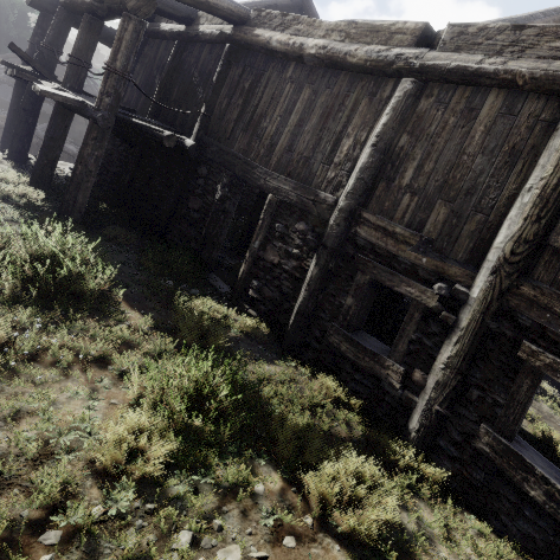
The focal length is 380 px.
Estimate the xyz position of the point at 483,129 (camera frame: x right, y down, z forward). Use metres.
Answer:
(2.67, -1.97, 4.82)

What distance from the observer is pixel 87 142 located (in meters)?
7.63

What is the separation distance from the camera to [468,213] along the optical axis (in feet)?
16.0

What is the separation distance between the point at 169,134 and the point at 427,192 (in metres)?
5.82

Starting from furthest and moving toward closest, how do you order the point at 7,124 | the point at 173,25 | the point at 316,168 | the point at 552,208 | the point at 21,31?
the point at 21,31 > the point at 7,124 > the point at 173,25 > the point at 316,168 > the point at 552,208

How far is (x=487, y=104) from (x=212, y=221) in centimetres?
549

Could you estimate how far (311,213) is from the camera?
254 inches

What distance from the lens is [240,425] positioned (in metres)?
4.36

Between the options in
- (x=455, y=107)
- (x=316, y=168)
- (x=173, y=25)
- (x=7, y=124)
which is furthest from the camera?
(x=7, y=124)

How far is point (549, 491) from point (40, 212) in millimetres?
9718

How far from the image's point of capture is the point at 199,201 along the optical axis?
870cm

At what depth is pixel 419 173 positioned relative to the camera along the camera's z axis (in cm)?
533

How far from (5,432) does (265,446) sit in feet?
7.72

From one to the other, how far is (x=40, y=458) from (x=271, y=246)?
475cm

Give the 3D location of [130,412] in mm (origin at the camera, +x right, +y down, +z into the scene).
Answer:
(-1401, 1251, 3671)

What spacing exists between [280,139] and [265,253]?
7.40 feet

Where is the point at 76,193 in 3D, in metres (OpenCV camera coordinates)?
(-4.14, -1.77, 7.91)

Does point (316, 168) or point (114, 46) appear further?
point (114, 46)

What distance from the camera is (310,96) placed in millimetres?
6909

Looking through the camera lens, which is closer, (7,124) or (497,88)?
(497,88)

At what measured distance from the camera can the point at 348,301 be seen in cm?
582

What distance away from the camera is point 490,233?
15.4 ft

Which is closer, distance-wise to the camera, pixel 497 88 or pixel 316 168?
pixel 497 88
